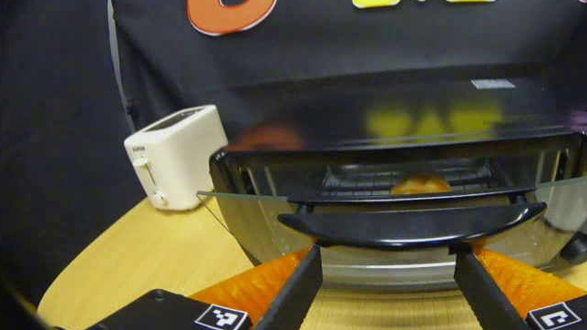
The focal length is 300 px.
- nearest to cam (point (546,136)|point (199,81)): Point (546,136)
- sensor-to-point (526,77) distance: 43.0cm
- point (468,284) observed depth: 10.6cm
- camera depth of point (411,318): 22.1cm
